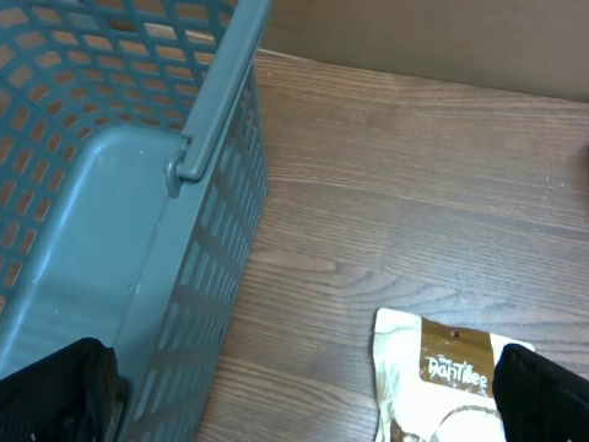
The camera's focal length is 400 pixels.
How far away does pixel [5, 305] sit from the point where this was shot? From the lens, pixel [5, 305] is about 0.401 m away.
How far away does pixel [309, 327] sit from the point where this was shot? From the lens, pixel [309, 327] is about 0.415 m away.
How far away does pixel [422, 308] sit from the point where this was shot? From the lens, pixel [422, 308] is about 0.409 m away.
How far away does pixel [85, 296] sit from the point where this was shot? From the lens, pixel [85, 296] is about 0.421 m away.
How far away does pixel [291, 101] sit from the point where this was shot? From the lens, pixel [291, 101] is about 0.503 m away.
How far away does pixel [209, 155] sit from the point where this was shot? From the lens, pixel [209, 155] is about 0.177 m away.
